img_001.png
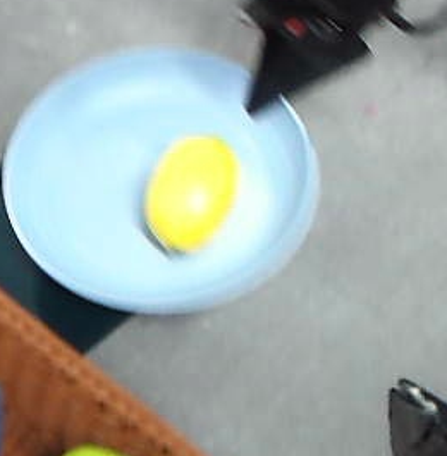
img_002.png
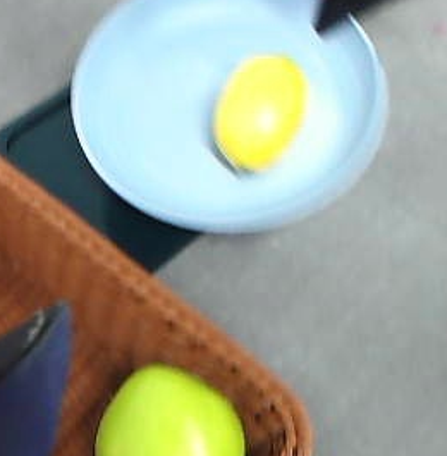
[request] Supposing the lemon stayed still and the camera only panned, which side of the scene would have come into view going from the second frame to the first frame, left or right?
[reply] right
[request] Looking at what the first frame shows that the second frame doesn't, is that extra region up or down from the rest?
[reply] up
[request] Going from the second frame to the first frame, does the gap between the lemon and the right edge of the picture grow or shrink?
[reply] grow
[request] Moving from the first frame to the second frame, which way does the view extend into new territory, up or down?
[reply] down
